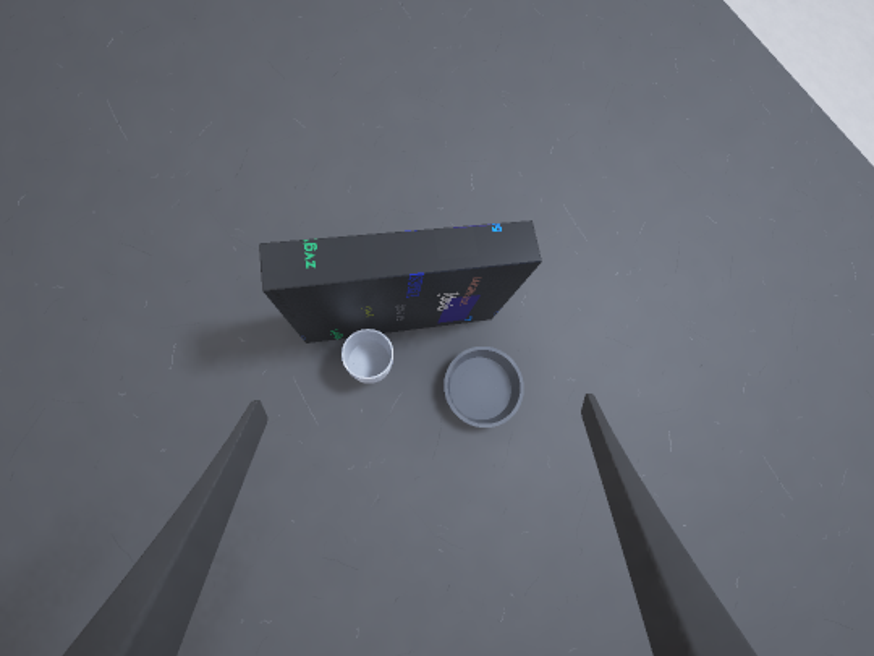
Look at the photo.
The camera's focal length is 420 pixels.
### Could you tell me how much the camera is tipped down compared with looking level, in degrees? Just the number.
74

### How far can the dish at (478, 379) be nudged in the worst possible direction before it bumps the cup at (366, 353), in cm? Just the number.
5.4

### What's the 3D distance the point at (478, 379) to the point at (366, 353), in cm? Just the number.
11.8

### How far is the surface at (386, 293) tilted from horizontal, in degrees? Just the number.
90

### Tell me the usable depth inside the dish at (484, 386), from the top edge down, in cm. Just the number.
1.6

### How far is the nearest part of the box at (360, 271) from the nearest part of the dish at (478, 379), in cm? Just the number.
3.1

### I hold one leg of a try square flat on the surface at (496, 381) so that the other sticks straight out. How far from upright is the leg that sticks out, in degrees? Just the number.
0

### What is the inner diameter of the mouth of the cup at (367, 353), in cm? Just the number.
4.4

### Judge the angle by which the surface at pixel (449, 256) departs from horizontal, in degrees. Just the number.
0

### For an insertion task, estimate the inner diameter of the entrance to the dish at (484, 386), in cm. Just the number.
7.5

